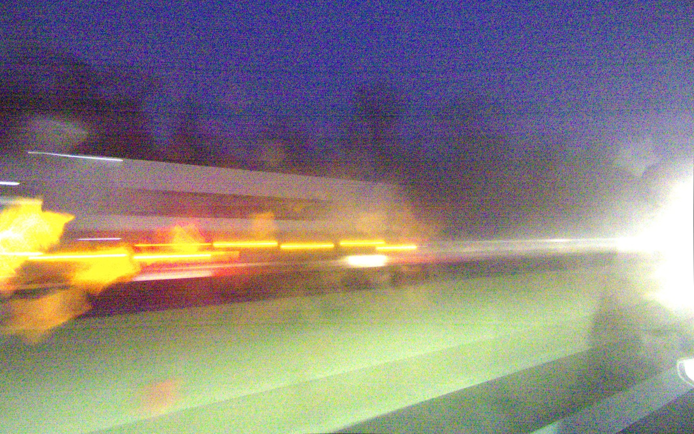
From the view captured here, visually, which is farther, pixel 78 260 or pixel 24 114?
pixel 24 114

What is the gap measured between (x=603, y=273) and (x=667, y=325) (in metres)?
1.40

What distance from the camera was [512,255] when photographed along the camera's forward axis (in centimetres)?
685

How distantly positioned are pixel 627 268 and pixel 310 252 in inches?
483

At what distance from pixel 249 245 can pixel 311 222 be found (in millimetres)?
2977

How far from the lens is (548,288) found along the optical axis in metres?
4.38

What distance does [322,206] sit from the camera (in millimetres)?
16482

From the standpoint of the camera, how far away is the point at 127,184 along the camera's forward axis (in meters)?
13.0

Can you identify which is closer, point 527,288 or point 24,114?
point 527,288

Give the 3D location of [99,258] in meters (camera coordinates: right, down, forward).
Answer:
(-8.50, 1.28, 12.12)

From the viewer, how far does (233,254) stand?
14325mm

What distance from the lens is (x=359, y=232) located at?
17537 millimetres

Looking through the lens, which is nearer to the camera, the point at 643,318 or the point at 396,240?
the point at 643,318

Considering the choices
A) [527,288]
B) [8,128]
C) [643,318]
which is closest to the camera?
[527,288]

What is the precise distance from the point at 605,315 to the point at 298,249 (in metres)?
12.4

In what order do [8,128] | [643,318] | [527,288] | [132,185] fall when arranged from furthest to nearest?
[8,128], [132,185], [643,318], [527,288]

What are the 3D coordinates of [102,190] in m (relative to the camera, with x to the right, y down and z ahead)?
(-8.54, -0.95, 12.32)

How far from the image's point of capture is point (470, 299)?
3664 millimetres

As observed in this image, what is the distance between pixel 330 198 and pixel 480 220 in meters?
42.0

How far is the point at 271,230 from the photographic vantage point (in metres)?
15.2

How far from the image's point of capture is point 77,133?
86.9 feet

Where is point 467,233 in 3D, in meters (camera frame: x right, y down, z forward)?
(16.07, 1.81, 48.67)

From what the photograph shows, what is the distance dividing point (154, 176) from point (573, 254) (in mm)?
13244
